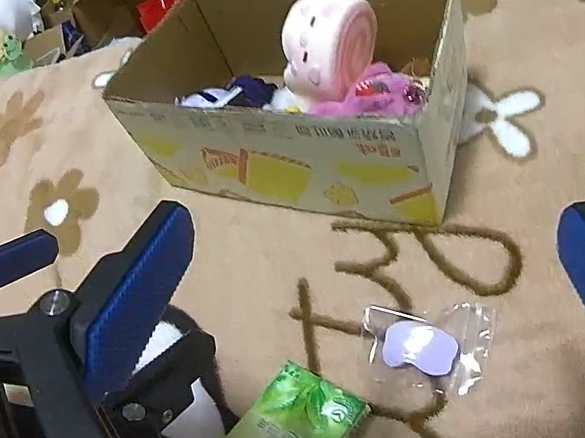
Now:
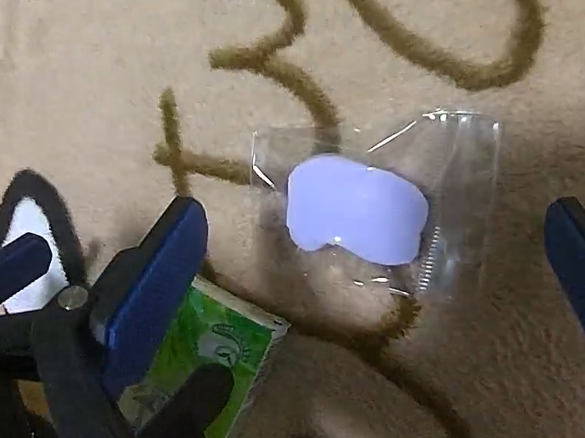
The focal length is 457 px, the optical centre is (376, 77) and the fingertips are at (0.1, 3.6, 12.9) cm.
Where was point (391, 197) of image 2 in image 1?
[441, 341]
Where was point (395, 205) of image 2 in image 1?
[443, 345]
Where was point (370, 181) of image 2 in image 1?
[431, 333]
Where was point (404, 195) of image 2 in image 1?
[447, 341]
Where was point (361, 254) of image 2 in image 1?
[421, 368]
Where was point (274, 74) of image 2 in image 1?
[377, 279]
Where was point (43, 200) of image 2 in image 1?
[183, 326]
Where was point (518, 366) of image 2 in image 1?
[500, 435]
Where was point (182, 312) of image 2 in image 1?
[318, 390]
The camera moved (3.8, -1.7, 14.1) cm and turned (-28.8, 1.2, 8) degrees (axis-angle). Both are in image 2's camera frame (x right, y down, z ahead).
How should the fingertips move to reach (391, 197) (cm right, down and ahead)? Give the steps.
Match in image 1: (441, 341)
Lens distortion: too large to triangulate
Depth ≈ 12.4 cm
Right of the camera = (x - centre x) · depth / focal length = (391 - 376) · 12.4 / 457 = 0.4 cm
Down from the camera = (y - centre y) · depth / focal length = (197 - 77) · 12.4 / 457 = 3.3 cm
Offset = (right, down, depth) - fingertips = (0.4, 3.3, 12.4) - (0.1, 3.6, 12.9) = (0.3, -0.3, -0.5) cm
Between the fingers? yes
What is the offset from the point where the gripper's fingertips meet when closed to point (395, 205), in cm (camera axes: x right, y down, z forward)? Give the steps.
Match in image 1: (443, 345)
Lens distortion: too large to triangulate
Depth ≈ 12.3 cm
Right of the camera = (x - centre x) · depth / focal length = (395 - 376) · 12.3 / 457 = 0.5 cm
Down from the camera = (y - centre y) · depth / focal length = (205 - 77) · 12.3 / 457 = 3.4 cm
Offset = (right, down, depth) - fingertips = (0.5, 3.4, 12.3) - (0.1, 3.6, 12.9) = (0.4, -0.2, -0.6) cm
Between the fingers? yes
